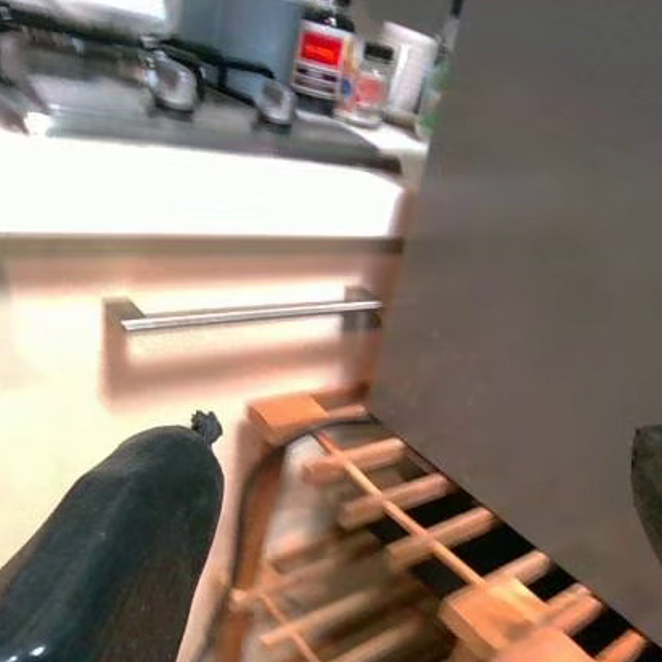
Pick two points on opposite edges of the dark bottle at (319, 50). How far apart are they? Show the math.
Real size ≈ 6.0 cm
Opposite edges: (298, 46), (350, 56)
Size in the image = √((350 − 298)² + (56 − 46)²) = 53 px
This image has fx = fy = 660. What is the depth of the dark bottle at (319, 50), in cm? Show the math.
Distance = focal length × real size ÷ size in the image = 660 × 6.0 ÷ 53 = 74.7 cm
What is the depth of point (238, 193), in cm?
37.6
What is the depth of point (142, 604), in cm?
6.8
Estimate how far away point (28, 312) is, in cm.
34.1
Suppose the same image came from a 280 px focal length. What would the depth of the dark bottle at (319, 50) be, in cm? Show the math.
Distance = focal length × real size ÷ size in the image = 280 × 6.0 ÷ 53 = 31.7 cm
